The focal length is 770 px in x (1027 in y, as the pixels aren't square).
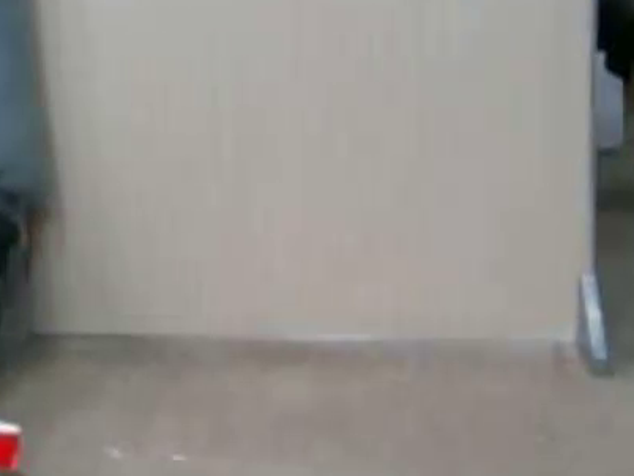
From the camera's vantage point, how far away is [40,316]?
5.512 ft

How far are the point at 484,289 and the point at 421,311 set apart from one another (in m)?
0.125

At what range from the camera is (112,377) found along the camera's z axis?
4.875ft

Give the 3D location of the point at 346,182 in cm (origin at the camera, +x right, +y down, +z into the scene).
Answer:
(5.4, -8.0, 151.2)

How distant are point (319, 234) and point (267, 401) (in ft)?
0.974

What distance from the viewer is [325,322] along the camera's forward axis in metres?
1.570

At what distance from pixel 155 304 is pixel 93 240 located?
16.7 cm

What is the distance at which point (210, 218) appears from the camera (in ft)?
5.159

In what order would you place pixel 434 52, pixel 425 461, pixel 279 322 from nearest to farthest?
1. pixel 425 461
2. pixel 434 52
3. pixel 279 322

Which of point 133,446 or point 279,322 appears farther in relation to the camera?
point 279,322

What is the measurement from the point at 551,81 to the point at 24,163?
40.13 inches

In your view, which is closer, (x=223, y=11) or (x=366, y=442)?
(x=366, y=442)

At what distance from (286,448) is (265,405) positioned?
5.26 inches

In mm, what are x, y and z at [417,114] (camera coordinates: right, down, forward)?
(185, -173, 1467)

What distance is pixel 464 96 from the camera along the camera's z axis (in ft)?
4.747

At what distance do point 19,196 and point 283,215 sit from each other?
53.7 cm

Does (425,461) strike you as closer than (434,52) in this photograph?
Yes

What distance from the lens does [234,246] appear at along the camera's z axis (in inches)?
62.04

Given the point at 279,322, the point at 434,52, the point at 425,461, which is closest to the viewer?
the point at 425,461

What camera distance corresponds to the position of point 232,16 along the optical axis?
4.897ft

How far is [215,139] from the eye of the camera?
5.053 ft

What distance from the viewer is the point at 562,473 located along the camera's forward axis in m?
1.112

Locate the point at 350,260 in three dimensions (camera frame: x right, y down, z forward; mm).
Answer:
(65, 35, 1537)
